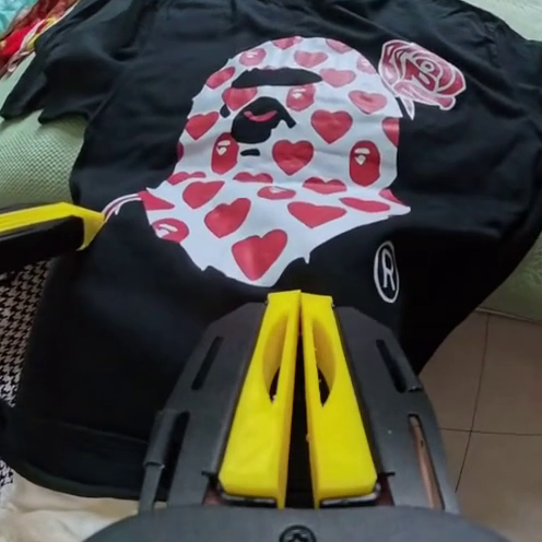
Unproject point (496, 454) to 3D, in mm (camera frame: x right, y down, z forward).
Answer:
(583, 465, 557)

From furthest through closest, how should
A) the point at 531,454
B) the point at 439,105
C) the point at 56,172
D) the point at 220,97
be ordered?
the point at 531,454, the point at 56,172, the point at 220,97, the point at 439,105

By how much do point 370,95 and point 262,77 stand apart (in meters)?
0.12

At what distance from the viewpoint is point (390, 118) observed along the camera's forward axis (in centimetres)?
27.1

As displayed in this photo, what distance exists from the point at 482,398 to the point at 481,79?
0.71 m

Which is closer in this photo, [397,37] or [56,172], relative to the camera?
[397,37]

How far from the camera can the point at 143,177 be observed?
31.8 centimetres

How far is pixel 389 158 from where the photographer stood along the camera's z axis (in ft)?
0.88

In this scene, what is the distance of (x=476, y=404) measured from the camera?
60.3cm

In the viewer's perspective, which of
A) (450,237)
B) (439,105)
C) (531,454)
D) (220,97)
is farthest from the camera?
(531,454)

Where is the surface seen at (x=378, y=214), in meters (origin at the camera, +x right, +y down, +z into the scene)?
(0.079, -0.043, 0.215)

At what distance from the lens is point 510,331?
0.63m

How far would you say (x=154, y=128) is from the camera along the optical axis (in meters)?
0.33

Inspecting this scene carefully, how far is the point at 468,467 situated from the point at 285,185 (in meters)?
0.80

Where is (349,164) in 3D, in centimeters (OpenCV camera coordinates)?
(7.2, -10.3, 27.7)

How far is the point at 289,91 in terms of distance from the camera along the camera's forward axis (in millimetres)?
302

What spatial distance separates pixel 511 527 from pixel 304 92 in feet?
3.68

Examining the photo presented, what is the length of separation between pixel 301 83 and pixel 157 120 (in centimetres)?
16.9

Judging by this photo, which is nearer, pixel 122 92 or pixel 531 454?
pixel 122 92

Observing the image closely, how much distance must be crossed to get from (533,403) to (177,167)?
3.146 feet

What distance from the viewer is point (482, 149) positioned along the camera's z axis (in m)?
0.25

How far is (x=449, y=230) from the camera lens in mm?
226

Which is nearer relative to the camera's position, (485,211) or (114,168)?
(485,211)
